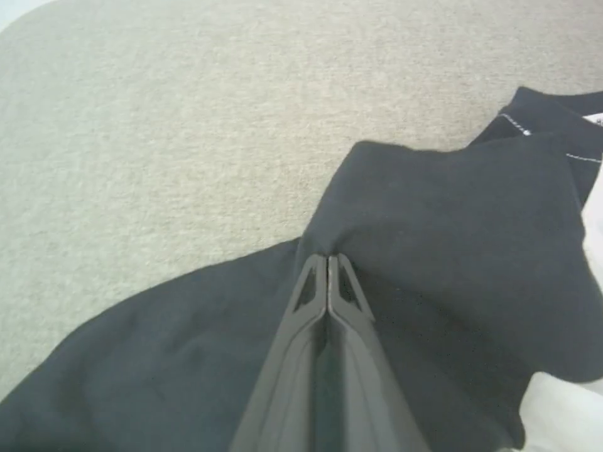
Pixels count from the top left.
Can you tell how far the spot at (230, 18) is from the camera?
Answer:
Looks like 24.8cm.
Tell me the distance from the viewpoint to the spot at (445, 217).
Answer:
14.6cm from the camera.
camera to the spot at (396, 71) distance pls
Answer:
Depth: 19.7cm.
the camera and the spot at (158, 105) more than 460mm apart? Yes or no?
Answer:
no
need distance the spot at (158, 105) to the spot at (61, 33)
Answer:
That's roughly 15.8cm.
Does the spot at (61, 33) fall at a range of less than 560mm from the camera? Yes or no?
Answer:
yes
